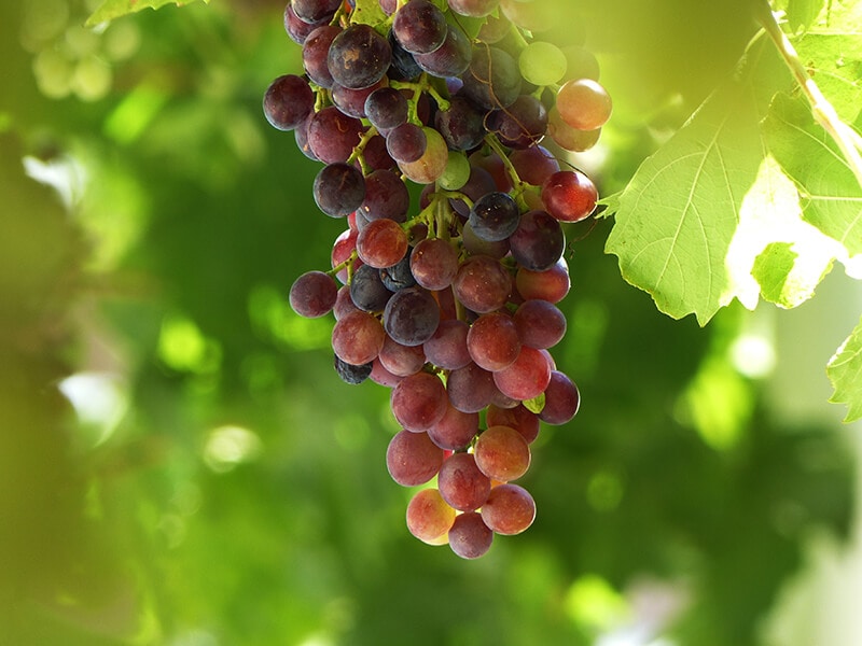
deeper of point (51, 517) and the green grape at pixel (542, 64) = point (51, 517)
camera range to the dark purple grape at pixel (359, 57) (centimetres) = 37.3
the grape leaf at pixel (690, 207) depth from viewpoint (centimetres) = 41.8
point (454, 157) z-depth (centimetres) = 40.0
